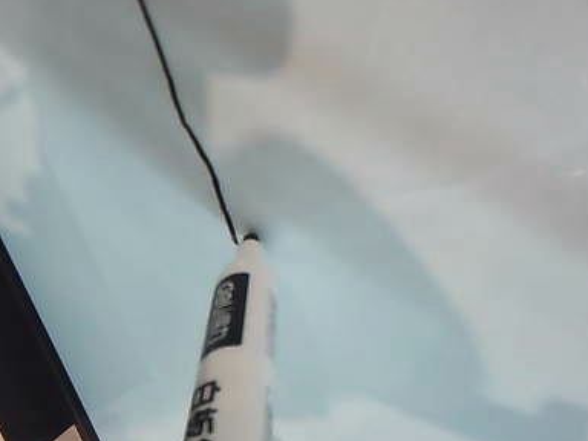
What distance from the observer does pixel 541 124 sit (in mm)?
124

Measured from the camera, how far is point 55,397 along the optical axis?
33.1cm

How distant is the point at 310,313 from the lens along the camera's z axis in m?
0.190

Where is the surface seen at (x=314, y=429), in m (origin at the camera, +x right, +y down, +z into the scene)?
(0.006, 0.063, 0.210)

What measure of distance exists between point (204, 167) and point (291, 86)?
46 mm

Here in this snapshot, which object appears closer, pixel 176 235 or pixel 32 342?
pixel 176 235

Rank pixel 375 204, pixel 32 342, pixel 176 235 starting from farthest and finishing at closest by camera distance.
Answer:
pixel 32 342 → pixel 176 235 → pixel 375 204

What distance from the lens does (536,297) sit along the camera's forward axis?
5.50 inches

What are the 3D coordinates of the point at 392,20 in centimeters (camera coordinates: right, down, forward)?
(1.9, -3.9, 13.6)

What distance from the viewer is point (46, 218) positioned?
279mm

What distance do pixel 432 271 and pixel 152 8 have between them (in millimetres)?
102

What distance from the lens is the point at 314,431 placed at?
0.211 meters

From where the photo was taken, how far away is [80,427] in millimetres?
337

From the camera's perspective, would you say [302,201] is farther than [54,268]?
No

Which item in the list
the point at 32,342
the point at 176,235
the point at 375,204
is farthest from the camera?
the point at 32,342

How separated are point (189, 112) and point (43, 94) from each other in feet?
0.257

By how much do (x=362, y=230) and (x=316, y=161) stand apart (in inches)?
0.77

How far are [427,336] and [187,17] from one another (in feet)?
0.326

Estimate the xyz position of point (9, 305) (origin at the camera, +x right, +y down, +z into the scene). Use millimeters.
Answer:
(-133, 40, 324)

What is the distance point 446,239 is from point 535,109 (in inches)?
1.41

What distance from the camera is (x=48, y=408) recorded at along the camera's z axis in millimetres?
328

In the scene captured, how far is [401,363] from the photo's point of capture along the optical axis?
0.173 meters
